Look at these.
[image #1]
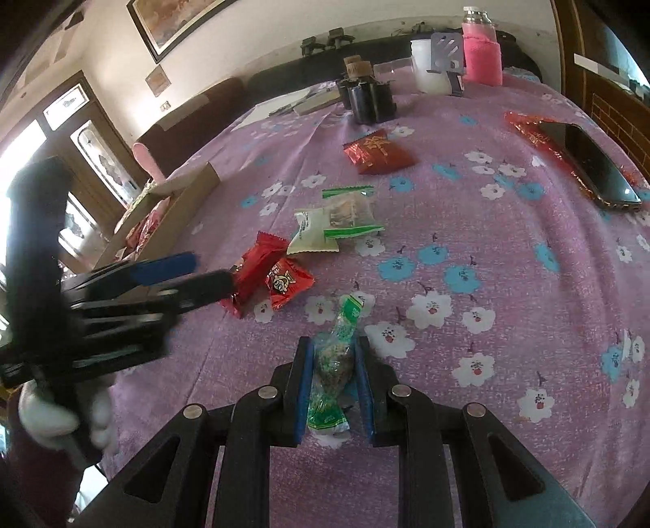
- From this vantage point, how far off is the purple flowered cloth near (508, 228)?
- 13.9 centimeters
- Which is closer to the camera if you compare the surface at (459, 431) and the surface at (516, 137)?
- the surface at (459, 431)
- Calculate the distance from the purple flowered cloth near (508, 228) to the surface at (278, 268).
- 16.1 centimeters
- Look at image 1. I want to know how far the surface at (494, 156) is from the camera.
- 18.4 centimeters
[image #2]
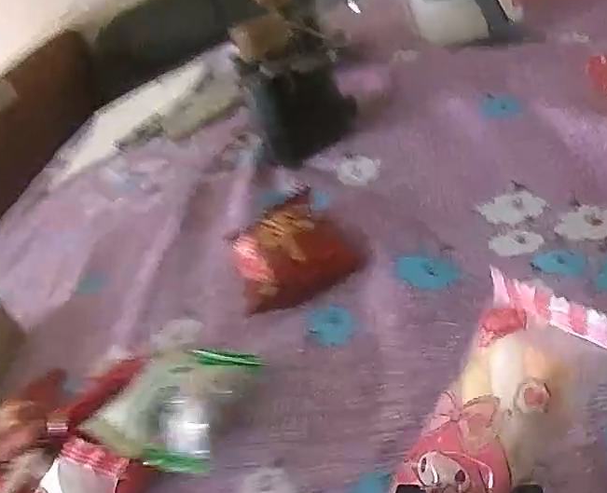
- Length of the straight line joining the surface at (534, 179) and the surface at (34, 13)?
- 221.9 centimeters
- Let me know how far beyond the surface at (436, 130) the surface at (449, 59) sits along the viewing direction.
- 6.2 centimeters
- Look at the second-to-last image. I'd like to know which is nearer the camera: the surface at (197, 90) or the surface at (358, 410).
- the surface at (358, 410)
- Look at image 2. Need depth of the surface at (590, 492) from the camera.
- 12.7 centimeters
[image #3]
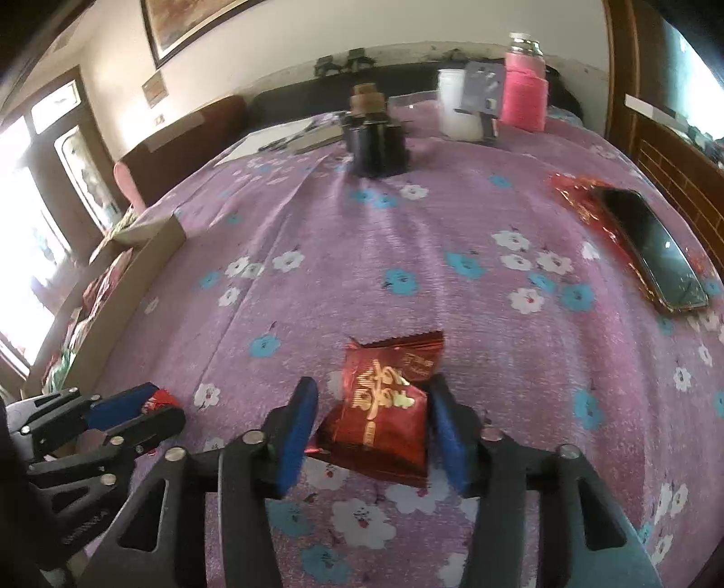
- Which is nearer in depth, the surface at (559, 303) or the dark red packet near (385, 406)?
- the dark red packet near (385, 406)
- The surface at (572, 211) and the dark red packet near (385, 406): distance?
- 22.7 centimeters
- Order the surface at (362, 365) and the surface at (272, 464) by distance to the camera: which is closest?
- the surface at (272, 464)
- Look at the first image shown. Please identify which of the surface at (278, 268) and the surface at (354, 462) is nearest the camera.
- the surface at (354, 462)
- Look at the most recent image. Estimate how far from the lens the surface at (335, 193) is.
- 25.4 centimeters
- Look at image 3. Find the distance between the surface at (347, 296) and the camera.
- 17.3 centimeters
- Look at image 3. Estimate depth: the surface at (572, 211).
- 18.5 centimeters
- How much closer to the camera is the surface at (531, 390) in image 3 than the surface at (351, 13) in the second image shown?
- 34.3 centimeters
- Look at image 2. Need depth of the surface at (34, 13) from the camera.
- 190.8 centimeters
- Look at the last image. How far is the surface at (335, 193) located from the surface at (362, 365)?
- 19.7 centimeters
